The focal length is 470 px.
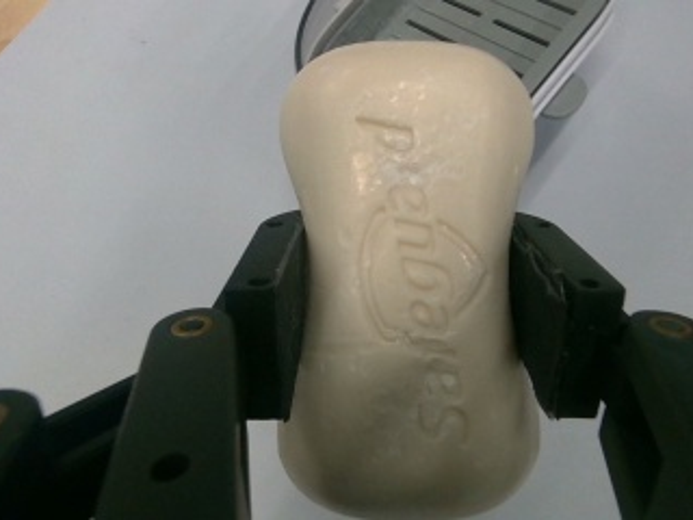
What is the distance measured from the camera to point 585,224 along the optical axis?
0.202 meters

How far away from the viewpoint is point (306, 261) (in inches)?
3.82

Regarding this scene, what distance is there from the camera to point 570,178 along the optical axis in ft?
0.673

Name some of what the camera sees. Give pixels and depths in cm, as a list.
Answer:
- dish (499, 37): 16.3 cm

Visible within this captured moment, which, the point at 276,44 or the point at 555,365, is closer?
the point at 555,365

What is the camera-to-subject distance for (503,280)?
91mm

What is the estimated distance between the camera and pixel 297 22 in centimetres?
23.1

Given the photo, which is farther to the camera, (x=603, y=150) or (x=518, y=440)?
(x=603, y=150)

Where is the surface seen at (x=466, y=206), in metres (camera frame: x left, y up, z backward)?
(-0.023, 0.010, -0.086)

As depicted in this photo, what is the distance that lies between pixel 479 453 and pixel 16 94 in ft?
0.890

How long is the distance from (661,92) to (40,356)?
30.8 centimetres

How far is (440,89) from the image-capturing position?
87mm

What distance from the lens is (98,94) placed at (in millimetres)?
237

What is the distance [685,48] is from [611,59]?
34mm

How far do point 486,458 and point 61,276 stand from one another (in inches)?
8.37

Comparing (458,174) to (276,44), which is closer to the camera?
(458,174)

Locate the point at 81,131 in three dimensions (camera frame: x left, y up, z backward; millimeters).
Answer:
(128, 62, -235)

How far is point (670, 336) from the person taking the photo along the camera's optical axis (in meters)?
0.068
